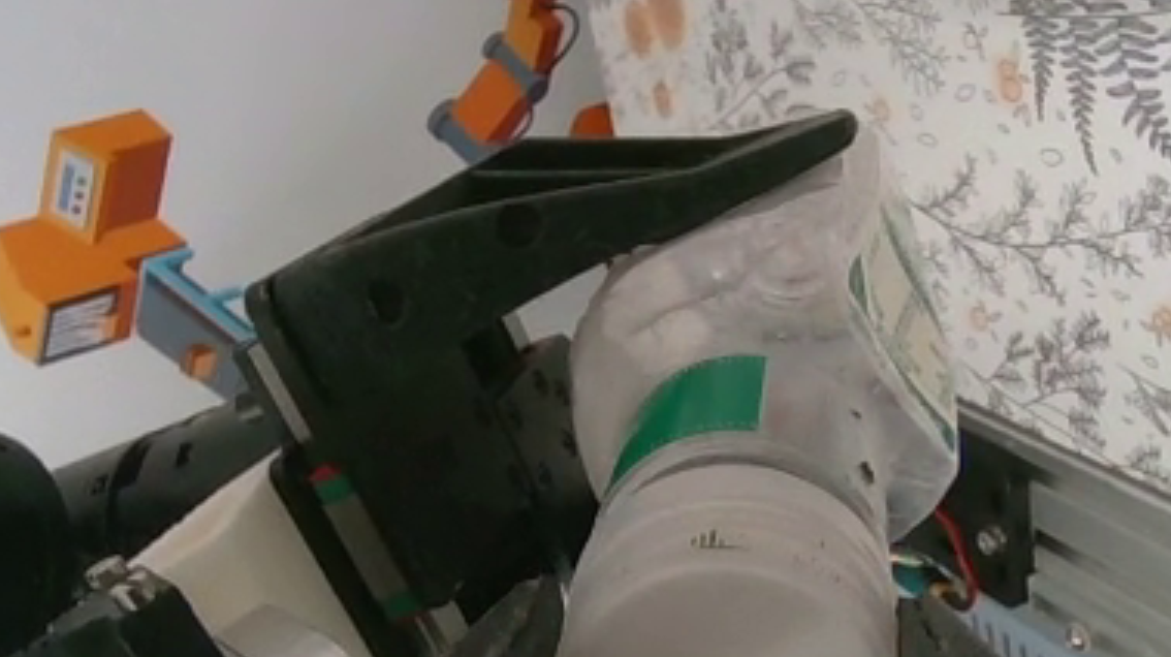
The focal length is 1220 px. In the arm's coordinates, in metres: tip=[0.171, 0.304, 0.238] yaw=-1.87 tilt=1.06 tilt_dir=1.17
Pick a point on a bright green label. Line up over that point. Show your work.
Bright green label: pixel (714, 395)
Spot straight below the gripper: right of the picture
Error right in the picture ≈ -0.032 m
Error up in the picture ≈ 0.003 m
Picture right, in the arm's axes = (cos(yaw), sin(yaw)) = (cos(-1.87), sin(-1.87)) = (-0.295, -0.956)
Picture up, in the arm's axes = (-sin(yaw), cos(yaw)) = (0.956, -0.295)
Move = error right · picture right + error up · picture up = -0.032 · (-0.295, -0.956) + 0.003 · (0.956, -0.295) = (0.012, 0.030) m
Target = tip + move = (0.171, 0.304) + (0.012, 0.030) = (0.183, 0.334) m
Distance to move = √(0.012² + 0.030²) = 0.032 m
Lined up before the move (within 0.02 m)? 0.032 ≥ 0.02, so no
